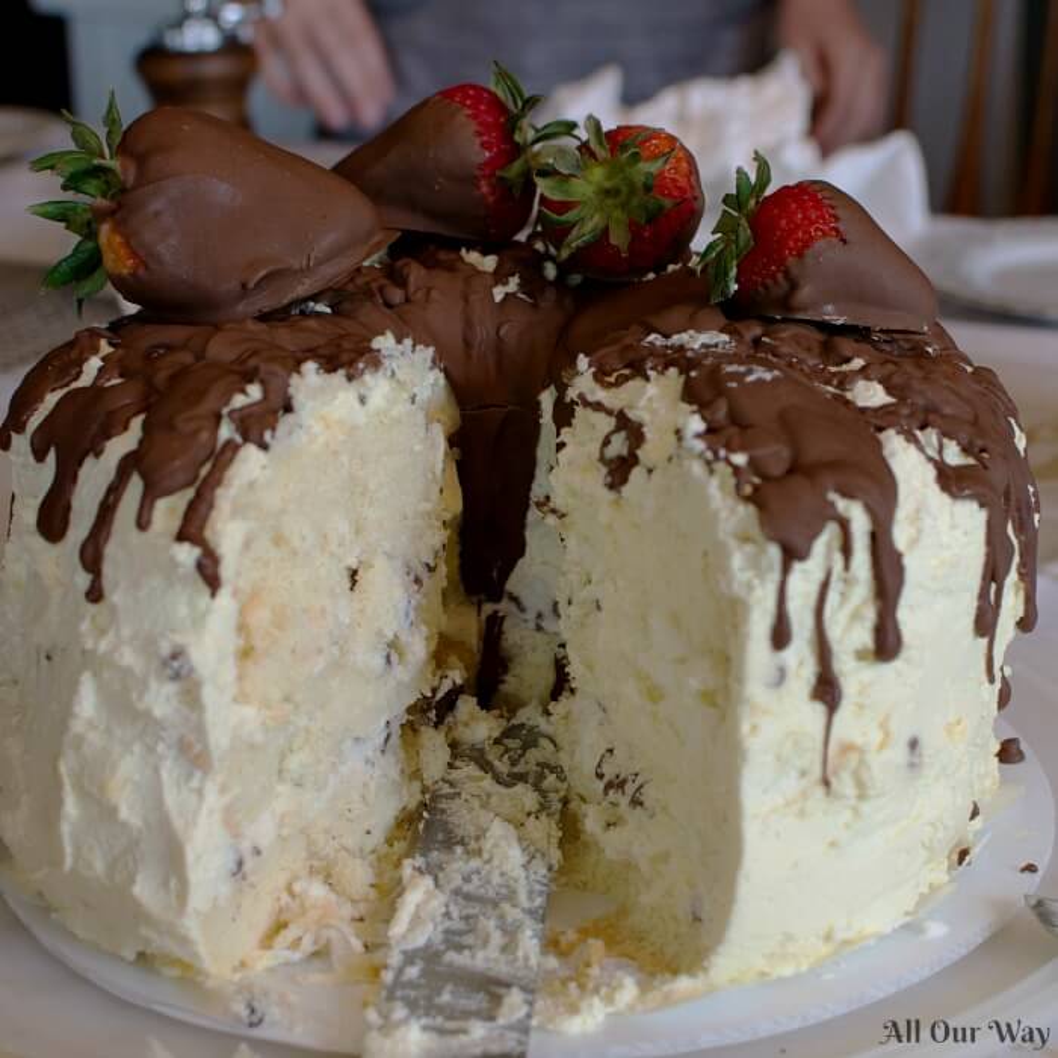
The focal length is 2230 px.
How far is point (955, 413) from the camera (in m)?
0.466
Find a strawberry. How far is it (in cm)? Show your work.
Pixel: (203, 216)
Opposite edges: (30, 207), (384, 244)
Apparent size = sqrt((384 - 30)**2 + (244 - 207)**2) = 356 px
Physical size ~ 7.6 cm
Distance = focal length * physical size / apparent size = 2230 * 7.6 / 356 = 47.6 cm
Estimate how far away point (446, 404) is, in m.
0.515
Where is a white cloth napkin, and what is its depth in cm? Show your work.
Pixel: (764, 130)
Opposite edges: (558, 88), (927, 188)
Apparent size = sqrt((927 - 558)**2 + (188 - 88)**2) = 382 px
Physical size ~ 14.3 cm
Distance = focal length * physical size / apparent size = 2230 * 14.3 / 382 = 83.5 cm
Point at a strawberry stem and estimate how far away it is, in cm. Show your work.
Pixel: (77, 212)
Opposite edges: (77, 310), (111, 91)
Apparent size = sqrt((111 - 77)**2 + (310 - 91)**2) = 222 px
Physical size ~ 4.7 cm
Distance = focal length * physical size / apparent size = 2230 * 4.7 / 222 = 47.2 cm
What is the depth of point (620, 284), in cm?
52.5
